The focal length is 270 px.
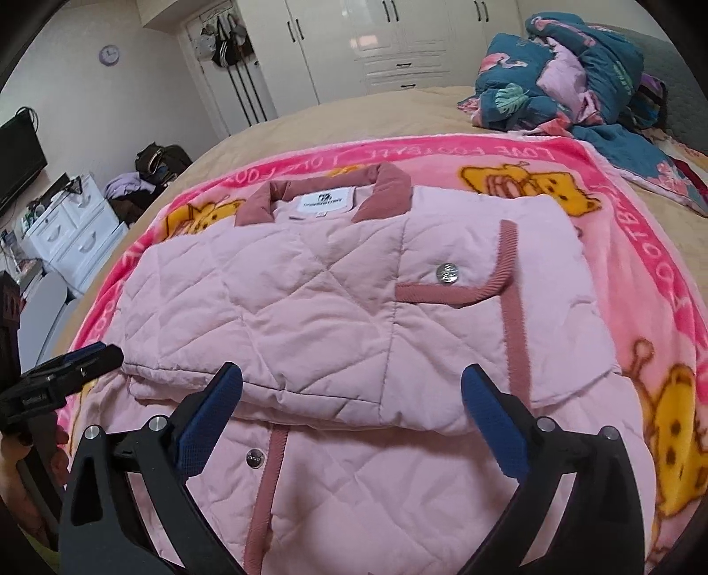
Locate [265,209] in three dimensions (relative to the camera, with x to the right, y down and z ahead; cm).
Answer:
(-11.1, -10.4, 32.6)

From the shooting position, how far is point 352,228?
0.202 metres

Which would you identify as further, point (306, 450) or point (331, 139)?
point (331, 139)

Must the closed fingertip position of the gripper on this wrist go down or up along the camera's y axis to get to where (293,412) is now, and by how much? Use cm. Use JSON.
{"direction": "down", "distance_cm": 3.4}

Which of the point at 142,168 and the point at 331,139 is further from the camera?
the point at 142,168

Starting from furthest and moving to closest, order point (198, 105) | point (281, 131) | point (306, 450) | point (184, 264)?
1. point (198, 105)
2. point (281, 131)
3. point (184, 264)
4. point (306, 450)

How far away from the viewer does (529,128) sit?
47.6 cm

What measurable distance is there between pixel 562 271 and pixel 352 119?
2.887 ft

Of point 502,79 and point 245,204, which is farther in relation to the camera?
point 502,79

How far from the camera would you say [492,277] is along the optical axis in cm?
13.9

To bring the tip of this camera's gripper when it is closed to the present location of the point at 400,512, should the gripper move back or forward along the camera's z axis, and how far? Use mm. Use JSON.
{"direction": "back", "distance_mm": 20}

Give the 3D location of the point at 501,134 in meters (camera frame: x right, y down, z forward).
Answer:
(0.332, -0.347, 0.461)

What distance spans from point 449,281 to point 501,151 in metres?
0.432

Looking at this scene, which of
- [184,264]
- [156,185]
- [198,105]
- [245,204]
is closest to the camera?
[184,264]

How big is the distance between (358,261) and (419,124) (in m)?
0.654

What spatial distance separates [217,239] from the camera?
25.2 cm

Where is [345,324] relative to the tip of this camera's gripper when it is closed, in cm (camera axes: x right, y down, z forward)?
(-0.5, -1.7, 2.8)

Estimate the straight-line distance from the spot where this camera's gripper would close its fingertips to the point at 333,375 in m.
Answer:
0.018

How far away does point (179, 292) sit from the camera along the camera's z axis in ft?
0.693

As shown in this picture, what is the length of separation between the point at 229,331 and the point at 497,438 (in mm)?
163

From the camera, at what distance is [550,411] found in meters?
0.121

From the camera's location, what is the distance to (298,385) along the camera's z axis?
140 millimetres

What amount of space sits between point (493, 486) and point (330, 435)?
0.104m

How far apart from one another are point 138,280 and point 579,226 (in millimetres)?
553

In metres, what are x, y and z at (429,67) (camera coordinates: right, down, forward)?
(0.655, -1.879, 1.638)

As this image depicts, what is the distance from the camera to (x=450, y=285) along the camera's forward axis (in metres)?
0.150

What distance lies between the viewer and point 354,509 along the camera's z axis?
11.5 cm
